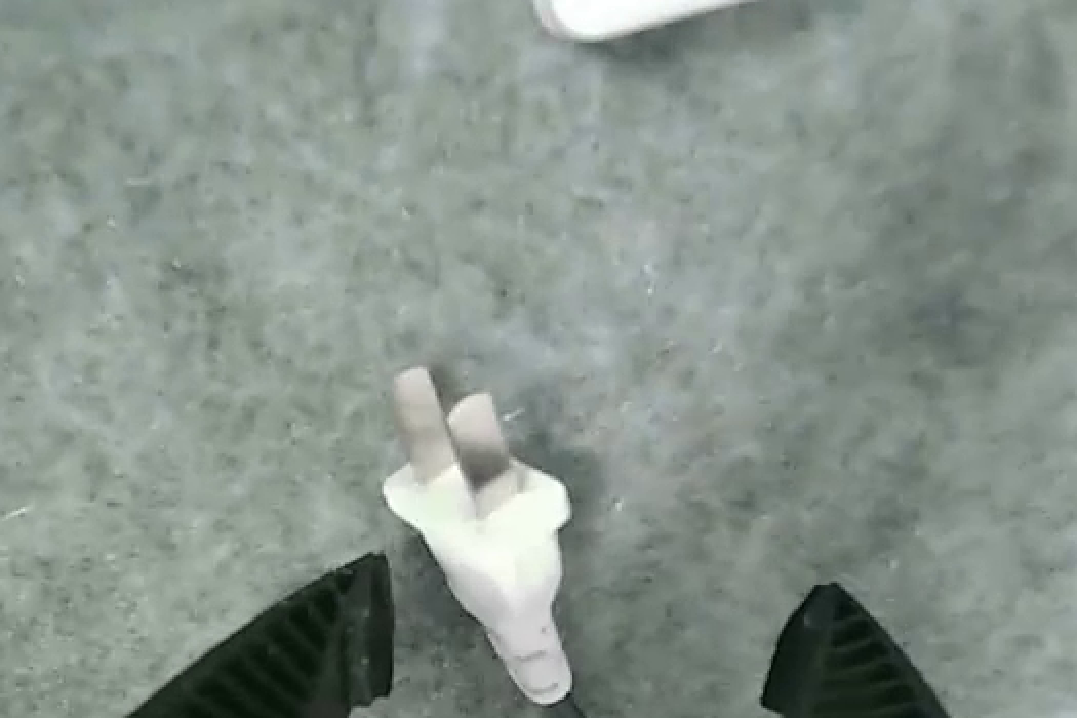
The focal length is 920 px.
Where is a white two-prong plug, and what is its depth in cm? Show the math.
Position in the image: (487, 509)
Edges: (441, 565), (558, 482)
Span in pixels = √((558 − 441)² + (565 − 482)²) = 143 px
Actual span ≈ 1.9 cm
Depth = focal length × actual span / span in pixels = 920 × 1.9 / 143 = 12.2 cm
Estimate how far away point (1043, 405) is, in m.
0.12
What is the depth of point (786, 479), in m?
0.13
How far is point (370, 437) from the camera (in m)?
0.12
